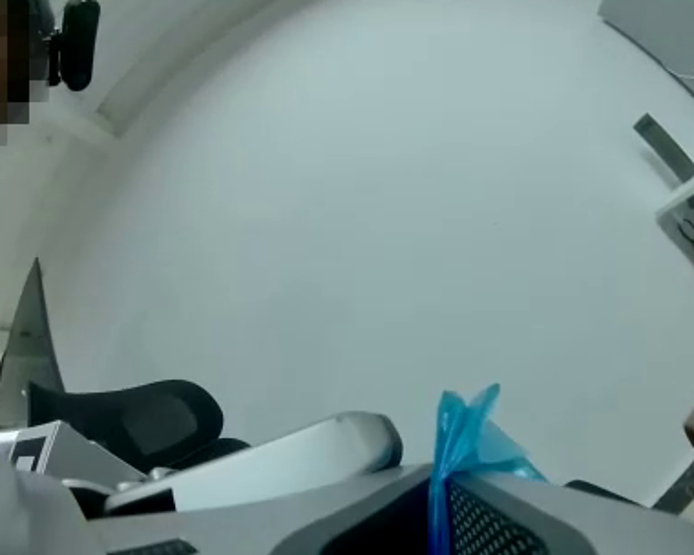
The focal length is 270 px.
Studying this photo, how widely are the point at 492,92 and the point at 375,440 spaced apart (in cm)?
95.3

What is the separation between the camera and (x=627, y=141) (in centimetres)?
50.7

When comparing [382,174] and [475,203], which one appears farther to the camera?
[382,174]

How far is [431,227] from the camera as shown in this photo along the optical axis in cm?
65.3

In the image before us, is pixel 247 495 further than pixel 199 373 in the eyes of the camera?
No

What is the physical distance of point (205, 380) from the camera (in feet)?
2.666

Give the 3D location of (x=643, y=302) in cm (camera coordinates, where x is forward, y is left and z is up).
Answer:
(41.6, -71.1, -3.2)

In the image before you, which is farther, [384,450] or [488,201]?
[488,201]

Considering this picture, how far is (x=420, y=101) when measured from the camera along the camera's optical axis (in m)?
0.753

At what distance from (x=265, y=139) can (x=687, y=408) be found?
4.915ft

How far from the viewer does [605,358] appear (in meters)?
0.428

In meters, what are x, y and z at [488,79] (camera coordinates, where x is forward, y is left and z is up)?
(0.699, -0.382, 0.637)

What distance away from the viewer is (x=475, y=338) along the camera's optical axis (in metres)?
0.558

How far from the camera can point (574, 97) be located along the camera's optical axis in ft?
1.943

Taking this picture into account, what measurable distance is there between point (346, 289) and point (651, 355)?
31.53 inches

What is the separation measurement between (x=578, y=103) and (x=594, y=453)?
101.4 cm

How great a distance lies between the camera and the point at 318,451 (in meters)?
0.078
